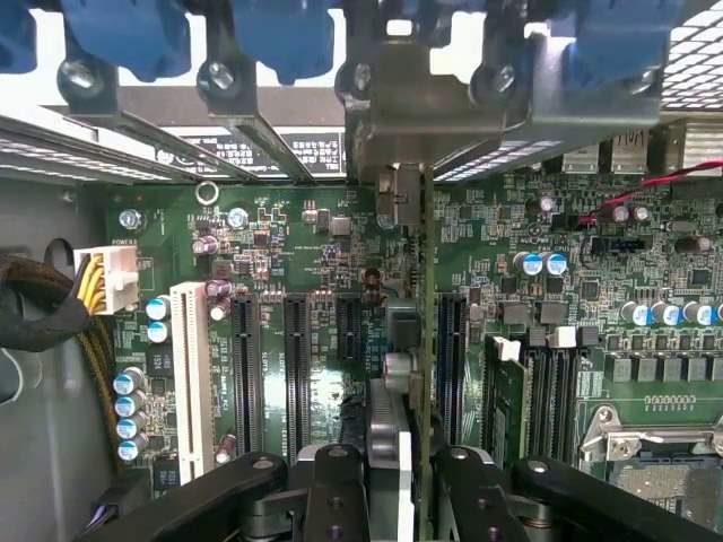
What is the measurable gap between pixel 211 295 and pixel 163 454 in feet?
0.240

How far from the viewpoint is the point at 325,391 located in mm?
181

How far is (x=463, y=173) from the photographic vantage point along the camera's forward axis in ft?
0.452

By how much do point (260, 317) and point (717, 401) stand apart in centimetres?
19.5

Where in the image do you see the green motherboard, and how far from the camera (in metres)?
[294, 237], 0.175 metres

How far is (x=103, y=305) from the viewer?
0.153 metres

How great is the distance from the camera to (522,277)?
0.179 meters

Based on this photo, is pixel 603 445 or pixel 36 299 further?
pixel 603 445

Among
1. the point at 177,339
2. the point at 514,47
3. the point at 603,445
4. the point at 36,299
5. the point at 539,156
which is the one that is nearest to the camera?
the point at 514,47

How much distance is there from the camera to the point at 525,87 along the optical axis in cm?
6.5

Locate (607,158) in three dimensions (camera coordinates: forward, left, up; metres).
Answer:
(0.160, -0.090, 0.043)

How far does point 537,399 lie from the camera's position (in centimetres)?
18.1

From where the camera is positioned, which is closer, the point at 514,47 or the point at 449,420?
the point at 514,47

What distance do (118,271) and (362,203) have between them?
0.304 feet

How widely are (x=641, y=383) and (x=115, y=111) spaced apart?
0.207 metres

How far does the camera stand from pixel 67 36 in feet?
0.199

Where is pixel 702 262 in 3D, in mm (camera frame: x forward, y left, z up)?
(180, -140, 6)

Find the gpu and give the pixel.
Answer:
(426,339)

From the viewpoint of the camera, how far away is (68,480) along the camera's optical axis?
16.0cm
